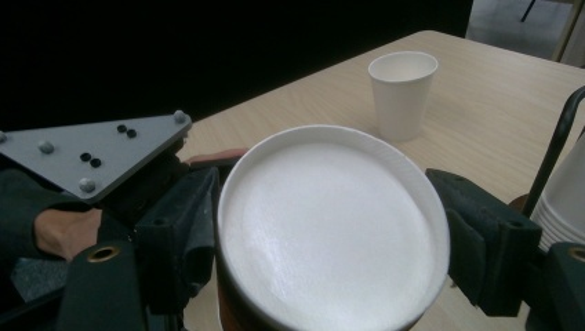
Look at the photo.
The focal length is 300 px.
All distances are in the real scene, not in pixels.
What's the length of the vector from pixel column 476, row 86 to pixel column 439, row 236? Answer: 45.9 centimeters.
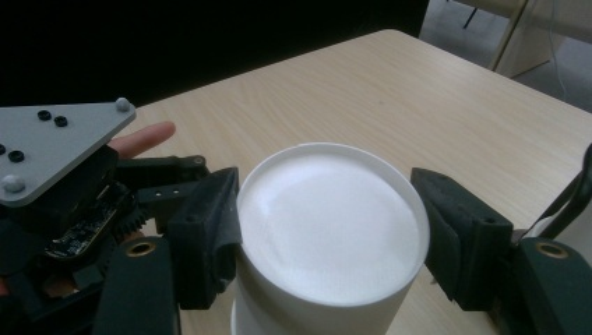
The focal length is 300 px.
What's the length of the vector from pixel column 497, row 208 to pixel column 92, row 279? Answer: 32.9 centimeters.
